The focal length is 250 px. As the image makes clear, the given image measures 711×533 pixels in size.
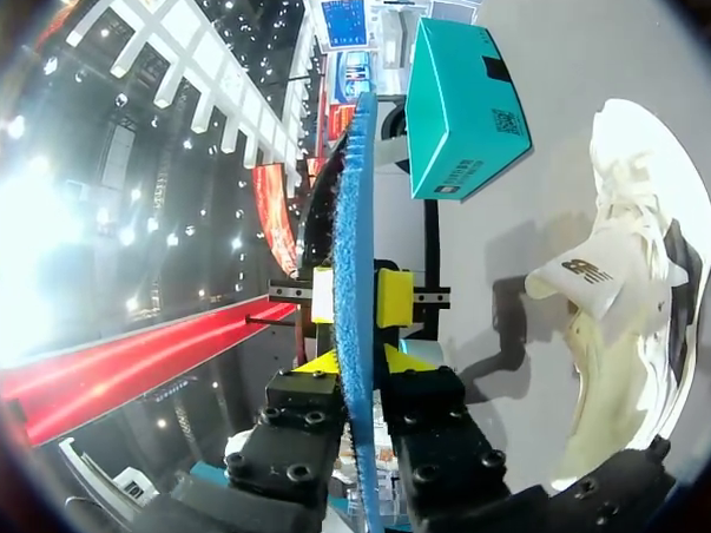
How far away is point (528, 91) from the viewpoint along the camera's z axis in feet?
0.773

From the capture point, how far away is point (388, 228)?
8.422ft

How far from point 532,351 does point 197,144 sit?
19.899 feet

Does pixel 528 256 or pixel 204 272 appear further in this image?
pixel 204 272

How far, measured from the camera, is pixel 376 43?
4844mm

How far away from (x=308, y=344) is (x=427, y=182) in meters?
2.583

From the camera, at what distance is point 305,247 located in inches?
103.11

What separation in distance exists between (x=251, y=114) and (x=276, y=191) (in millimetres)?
2394

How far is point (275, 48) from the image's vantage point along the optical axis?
215.79 inches

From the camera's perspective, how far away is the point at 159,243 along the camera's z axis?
3696mm

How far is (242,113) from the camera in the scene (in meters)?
5.125

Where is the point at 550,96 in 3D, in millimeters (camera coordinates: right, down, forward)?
(254, -222, 193)

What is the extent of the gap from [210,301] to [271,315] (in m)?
1.918

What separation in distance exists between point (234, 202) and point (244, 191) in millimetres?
480

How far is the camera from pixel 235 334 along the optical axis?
214.40 inches

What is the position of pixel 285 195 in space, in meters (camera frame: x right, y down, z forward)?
(-1.752, -1.770, 5.925)

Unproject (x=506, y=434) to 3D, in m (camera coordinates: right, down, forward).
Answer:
(0.270, 0.313, 0.317)

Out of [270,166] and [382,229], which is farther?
[270,166]

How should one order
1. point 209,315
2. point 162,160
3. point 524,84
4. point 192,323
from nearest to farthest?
point 524,84, point 162,160, point 192,323, point 209,315

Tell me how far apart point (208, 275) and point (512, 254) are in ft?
18.882

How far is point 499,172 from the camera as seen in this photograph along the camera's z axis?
39.5 cm

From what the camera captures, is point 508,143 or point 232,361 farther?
point 232,361

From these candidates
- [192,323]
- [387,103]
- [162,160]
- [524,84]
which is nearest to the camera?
[524,84]
